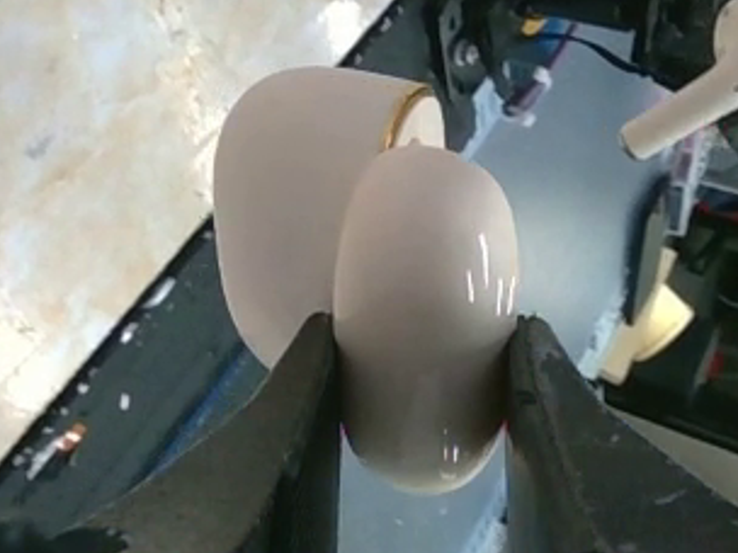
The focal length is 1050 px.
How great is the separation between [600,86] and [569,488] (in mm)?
683

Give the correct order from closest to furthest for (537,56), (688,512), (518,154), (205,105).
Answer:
(688,512)
(205,105)
(537,56)
(518,154)

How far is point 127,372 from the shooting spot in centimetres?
37.0

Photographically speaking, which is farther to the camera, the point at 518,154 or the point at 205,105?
the point at 518,154

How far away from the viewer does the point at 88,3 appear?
29.8 cm

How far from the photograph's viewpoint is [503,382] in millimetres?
134

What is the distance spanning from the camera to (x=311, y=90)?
0.144m

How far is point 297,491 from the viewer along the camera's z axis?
0.090m

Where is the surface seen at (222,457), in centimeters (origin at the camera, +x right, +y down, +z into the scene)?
(-1.3, 1.6, 9.6)

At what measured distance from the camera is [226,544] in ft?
0.241

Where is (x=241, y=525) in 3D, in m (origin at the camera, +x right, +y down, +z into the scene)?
(-0.009, 0.018, 0.079)

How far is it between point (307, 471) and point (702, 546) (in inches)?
1.50

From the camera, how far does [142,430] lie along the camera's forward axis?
38.7 cm

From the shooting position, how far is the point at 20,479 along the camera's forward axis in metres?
0.341

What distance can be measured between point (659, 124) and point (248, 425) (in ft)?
0.241

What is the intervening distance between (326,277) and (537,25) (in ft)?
1.540

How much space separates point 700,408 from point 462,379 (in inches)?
178.52

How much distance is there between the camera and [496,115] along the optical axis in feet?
1.900

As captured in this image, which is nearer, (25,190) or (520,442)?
(520,442)

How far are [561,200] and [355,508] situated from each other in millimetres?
274

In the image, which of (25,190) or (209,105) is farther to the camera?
(209,105)

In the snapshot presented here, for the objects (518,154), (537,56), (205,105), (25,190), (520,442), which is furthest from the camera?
(518,154)

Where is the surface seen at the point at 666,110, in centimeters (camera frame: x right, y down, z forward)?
(4.1, -2.3, 14.2)
